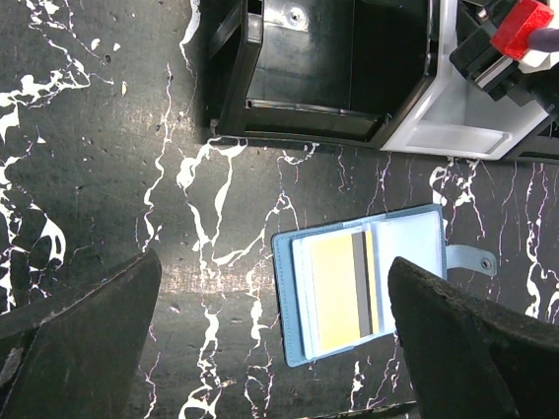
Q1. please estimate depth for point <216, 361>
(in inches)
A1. about 10.7 inches

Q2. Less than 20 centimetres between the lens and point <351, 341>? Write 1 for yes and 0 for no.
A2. 0

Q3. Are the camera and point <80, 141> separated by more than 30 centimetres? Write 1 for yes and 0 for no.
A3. 0

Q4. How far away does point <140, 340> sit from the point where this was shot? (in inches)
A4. about 5.1 inches

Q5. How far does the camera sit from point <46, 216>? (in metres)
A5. about 0.224 metres

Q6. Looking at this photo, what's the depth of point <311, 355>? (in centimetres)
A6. about 29.5 centimetres

